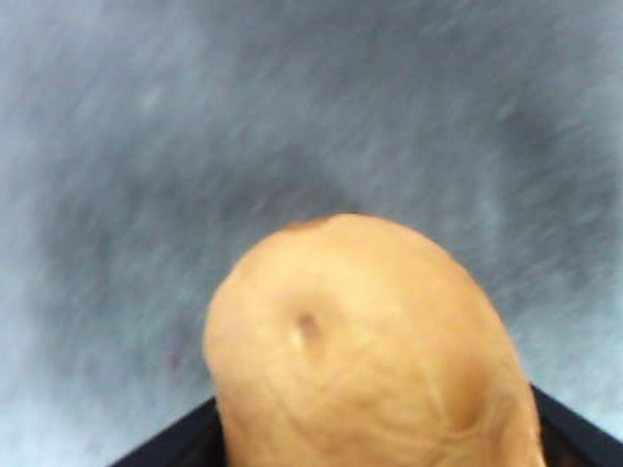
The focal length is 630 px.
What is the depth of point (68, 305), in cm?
13.4
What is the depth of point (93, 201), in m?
0.132
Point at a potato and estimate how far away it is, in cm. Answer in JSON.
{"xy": [377, 408], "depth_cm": 8.8}
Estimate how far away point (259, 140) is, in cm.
13.8
